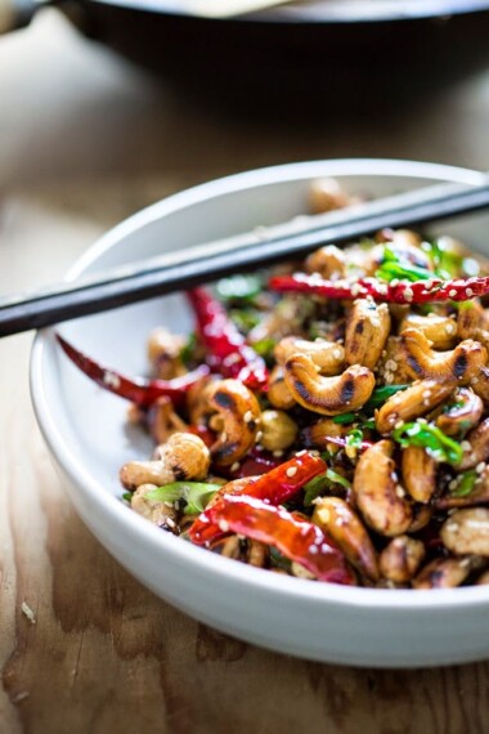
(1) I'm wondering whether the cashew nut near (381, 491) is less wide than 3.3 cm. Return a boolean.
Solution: true
